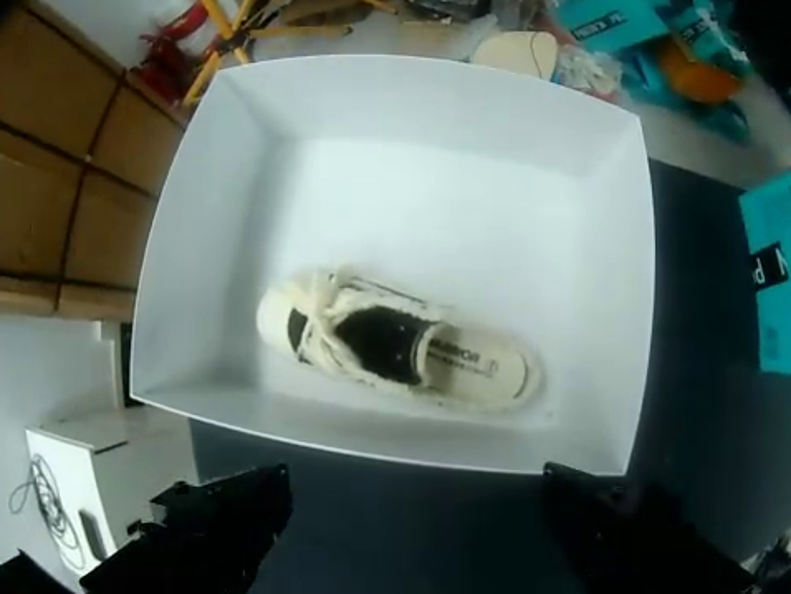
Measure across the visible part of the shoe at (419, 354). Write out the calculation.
True span ≈ 25.6 cm
Edge pixels: (266, 291), (525, 398)
Apparent span = √((525 − 266)² + (398 − 291)²) = 280 px
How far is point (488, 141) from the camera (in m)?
0.313
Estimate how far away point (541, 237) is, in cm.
33.9
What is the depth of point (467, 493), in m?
0.344
